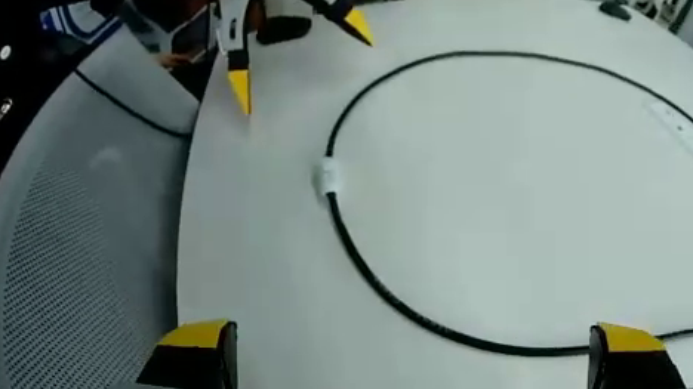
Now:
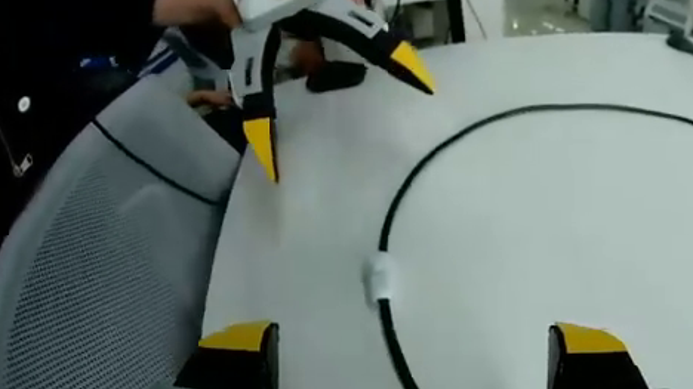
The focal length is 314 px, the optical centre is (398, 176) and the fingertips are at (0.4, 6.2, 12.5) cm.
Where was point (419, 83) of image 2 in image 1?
[362, 37]
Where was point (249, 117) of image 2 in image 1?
[232, 68]
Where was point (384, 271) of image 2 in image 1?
[331, 171]
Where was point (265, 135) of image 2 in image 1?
[244, 82]
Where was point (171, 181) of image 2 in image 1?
[144, 118]
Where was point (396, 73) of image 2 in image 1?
[346, 30]
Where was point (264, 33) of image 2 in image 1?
out of view
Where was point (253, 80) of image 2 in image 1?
[237, 38]
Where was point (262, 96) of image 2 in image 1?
[242, 52]
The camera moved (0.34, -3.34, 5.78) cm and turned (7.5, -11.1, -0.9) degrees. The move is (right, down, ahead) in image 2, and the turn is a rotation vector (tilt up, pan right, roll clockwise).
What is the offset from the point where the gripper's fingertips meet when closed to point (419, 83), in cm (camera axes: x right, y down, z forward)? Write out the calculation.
In image 1: (362, 37)
Lens distortion: small
Without the rotation = (362, 37) rotated by (-7.5, 11.1, 0.9) degrees = (425, 84)
Disparity in x = 425 - 419 = 6 px, too small to triangulate
Depth ≈ 25.0 cm
Right of the camera ≈ 1.7 cm
Down from the camera ≈ -7.7 cm
Offset = (right, down, depth) - fingertips = (1.7, -7.7, 25.0) - (0.4, 6.2, 12.5) = (1.3, -13.9, 12.5) cm
Between the fingers? no
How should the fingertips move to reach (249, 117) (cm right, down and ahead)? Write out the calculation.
In image 1: (232, 68)
Lens distortion: too large to triangulate
Depth ≈ 20.8 cm
Right of the camera ≈ -10.9 cm
Down from the camera ≈ -4.3 cm
Offset = (right, down, depth) - fingertips = (-10.9, -4.3, 20.8) - (0.4, 6.2, 12.5) = (-11.3, -10.5, 8.3) cm
Between the fingers? no
